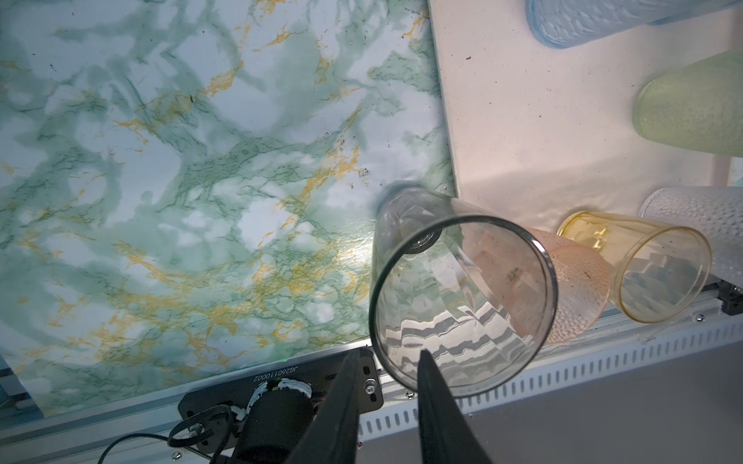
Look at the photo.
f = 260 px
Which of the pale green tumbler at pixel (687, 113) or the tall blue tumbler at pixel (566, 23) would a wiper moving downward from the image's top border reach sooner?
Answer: the tall blue tumbler
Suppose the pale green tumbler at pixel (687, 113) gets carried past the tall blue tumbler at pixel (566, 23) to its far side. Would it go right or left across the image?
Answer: left
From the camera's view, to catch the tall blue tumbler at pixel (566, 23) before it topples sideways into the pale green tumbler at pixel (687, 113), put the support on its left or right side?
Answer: right
